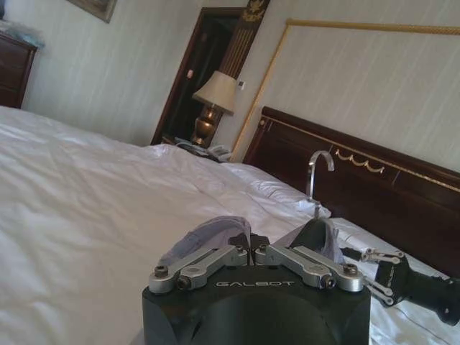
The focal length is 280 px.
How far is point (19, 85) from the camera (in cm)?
244.0
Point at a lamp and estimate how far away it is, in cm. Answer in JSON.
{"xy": [213, 97], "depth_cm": 263.6}
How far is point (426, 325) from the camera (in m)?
0.82
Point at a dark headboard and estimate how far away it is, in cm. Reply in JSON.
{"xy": [374, 187], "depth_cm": 182.9}
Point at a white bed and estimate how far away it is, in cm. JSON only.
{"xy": [79, 194], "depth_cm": 79.4}
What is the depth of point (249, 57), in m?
2.88
